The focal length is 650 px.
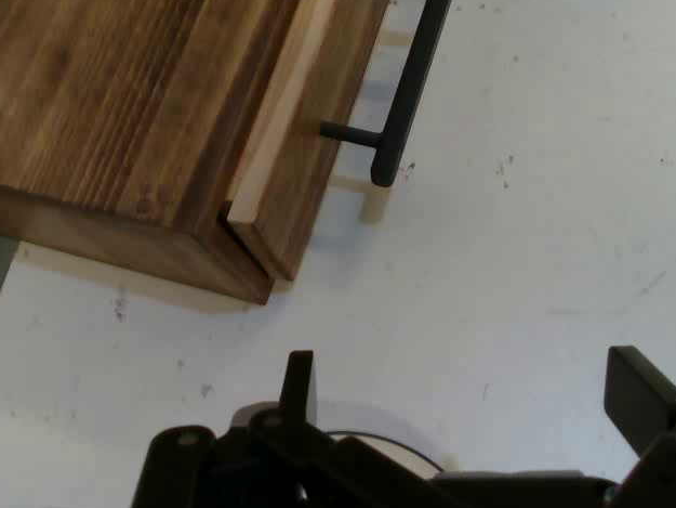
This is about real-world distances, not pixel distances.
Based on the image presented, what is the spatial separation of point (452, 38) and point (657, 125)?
164 millimetres

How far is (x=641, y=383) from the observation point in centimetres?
15.0

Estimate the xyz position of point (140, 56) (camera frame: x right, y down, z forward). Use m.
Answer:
(-0.116, -0.115, 0.385)

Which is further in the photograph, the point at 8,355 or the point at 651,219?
the point at 8,355

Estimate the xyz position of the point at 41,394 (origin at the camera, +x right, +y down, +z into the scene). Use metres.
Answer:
(-0.212, 0.101, 0.474)

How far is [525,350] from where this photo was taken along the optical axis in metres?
0.427

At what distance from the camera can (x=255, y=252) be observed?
1.342 ft

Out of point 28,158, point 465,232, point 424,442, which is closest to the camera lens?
point 28,158

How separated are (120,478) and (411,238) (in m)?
0.257

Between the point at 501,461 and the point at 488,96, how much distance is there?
0.858ft

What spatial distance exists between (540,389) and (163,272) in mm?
267

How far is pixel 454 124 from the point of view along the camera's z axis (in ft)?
1.613

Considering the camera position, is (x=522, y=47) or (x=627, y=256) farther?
(x=522, y=47)

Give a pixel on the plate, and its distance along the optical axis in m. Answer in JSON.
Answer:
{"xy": [381, 440], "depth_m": 0.424}

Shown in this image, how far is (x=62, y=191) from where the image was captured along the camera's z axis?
0.364m

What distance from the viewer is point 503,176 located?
18.52 inches

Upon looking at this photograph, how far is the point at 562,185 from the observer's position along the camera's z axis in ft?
1.510

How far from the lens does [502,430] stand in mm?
413
